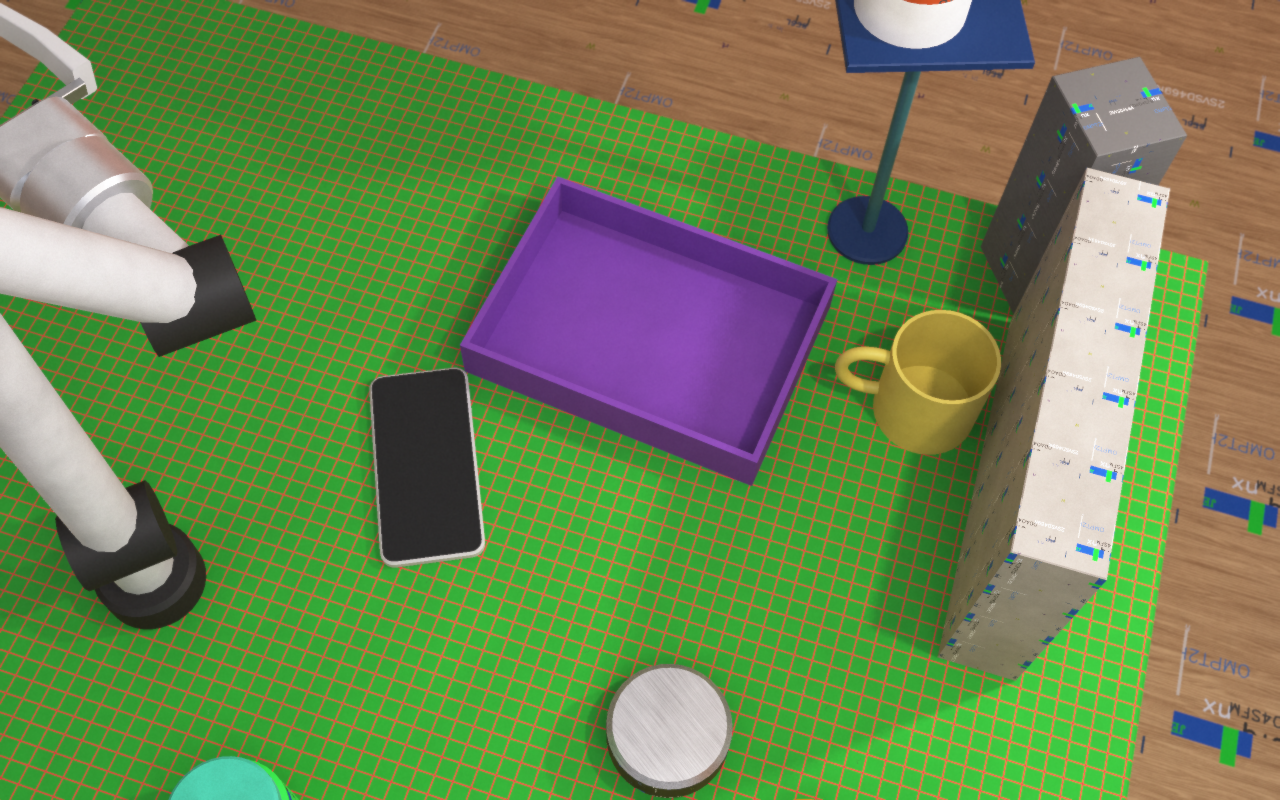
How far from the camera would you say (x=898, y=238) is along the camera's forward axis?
3.752 ft

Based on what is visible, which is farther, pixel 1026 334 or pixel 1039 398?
pixel 1026 334

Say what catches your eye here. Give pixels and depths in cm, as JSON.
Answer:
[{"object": "mug", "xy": [936, 369], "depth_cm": 109.0}, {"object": "can", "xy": [668, 730], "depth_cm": 92.0}]

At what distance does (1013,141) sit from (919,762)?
1.68 metres

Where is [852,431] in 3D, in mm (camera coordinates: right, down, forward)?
(165, 24, 1067)

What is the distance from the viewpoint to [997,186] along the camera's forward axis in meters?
2.36

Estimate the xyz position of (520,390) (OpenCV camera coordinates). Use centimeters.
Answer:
(-9.3, -0.7, 107.2)

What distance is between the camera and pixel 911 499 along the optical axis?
41.00 inches

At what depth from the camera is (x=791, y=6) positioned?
8.336 feet

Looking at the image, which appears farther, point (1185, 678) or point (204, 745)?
point (1185, 678)

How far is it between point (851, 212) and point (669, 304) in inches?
6.99

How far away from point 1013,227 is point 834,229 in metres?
0.15

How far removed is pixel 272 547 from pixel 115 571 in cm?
13.4

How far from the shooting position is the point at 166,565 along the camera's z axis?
3.132 ft

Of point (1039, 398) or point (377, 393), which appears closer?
point (1039, 398)

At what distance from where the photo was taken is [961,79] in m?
2.47

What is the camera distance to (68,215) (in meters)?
0.79

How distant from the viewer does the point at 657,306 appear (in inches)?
43.85
